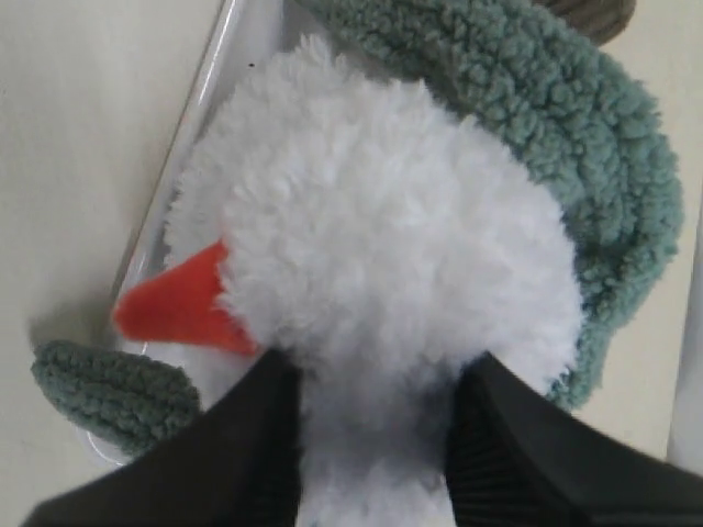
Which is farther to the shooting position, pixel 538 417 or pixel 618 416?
pixel 618 416

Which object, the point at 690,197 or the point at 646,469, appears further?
the point at 690,197

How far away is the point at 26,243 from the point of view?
218 mm

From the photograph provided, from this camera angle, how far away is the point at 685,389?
0.458m

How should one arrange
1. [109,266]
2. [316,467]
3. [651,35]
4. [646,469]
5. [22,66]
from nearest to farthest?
[646,469] < [316,467] < [22,66] < [109,266] < [651,35]

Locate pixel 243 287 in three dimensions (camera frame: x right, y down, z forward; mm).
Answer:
(-22, 9, 111)

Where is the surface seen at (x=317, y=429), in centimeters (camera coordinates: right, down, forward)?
(-0.6, 3.6, 10.3)

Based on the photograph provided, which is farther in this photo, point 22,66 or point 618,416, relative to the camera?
point 618,416

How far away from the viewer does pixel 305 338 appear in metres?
0.104

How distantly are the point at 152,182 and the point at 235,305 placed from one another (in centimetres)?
13.9

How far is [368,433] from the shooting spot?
0.102 meters

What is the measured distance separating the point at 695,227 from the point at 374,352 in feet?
1.348

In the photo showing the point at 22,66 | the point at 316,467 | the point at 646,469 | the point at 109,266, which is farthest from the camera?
the point at 109,266

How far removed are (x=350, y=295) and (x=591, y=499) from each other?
0.185 feet

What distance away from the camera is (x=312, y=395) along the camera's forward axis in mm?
103

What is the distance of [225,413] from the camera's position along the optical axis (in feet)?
0.269

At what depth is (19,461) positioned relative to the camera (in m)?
0.236

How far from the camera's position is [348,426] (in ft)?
0.335

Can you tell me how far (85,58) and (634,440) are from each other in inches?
18.74

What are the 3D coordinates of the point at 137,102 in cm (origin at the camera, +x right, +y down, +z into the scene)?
(-8.7, -5.7, 22.2)

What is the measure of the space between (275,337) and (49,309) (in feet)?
0.536

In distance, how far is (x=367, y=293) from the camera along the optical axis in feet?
0.336
